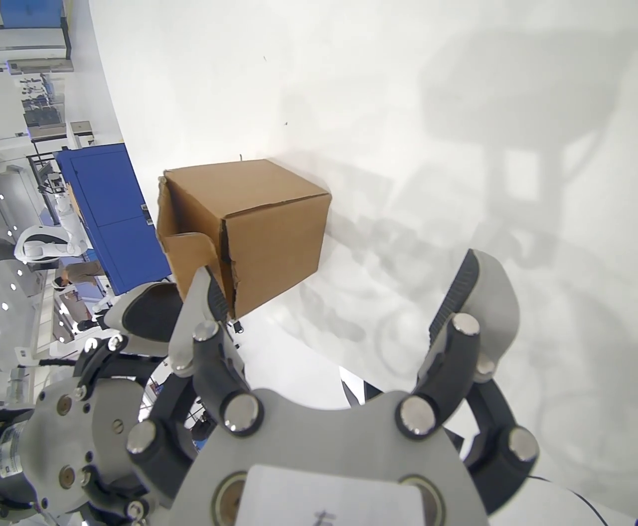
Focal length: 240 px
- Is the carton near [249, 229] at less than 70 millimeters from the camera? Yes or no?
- No
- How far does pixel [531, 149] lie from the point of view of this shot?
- 94 millimeters
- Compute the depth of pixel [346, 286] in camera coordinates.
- 195 millimeters
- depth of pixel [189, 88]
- 248 millimeters
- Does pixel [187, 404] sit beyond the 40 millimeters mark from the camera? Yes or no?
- Yes
